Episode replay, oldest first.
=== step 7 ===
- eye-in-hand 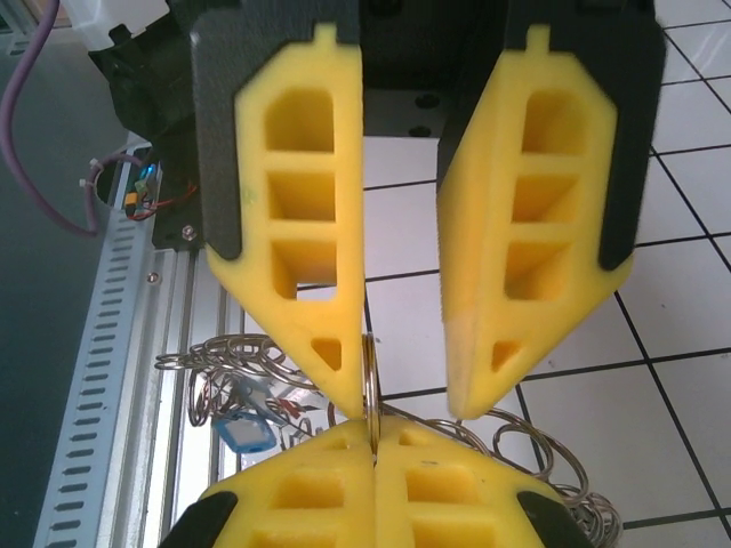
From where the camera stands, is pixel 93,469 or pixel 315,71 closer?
pixel 315,71
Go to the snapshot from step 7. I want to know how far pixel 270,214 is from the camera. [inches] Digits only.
3
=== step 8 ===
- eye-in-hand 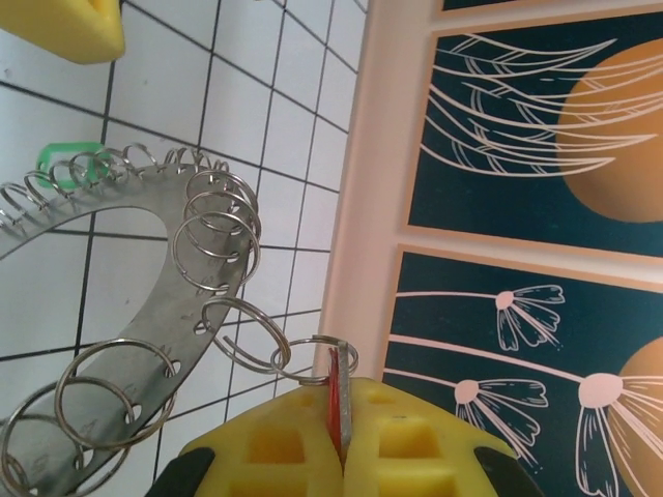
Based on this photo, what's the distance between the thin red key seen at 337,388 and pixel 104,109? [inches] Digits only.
14
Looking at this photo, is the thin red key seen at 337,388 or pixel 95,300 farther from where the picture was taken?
pixel 95,300
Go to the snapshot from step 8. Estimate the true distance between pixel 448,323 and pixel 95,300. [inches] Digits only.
19
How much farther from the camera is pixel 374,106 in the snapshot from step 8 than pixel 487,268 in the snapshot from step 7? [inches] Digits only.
25
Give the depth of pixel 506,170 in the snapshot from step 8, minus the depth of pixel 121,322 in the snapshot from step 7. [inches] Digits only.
9
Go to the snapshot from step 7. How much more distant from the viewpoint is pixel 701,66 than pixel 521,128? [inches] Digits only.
17
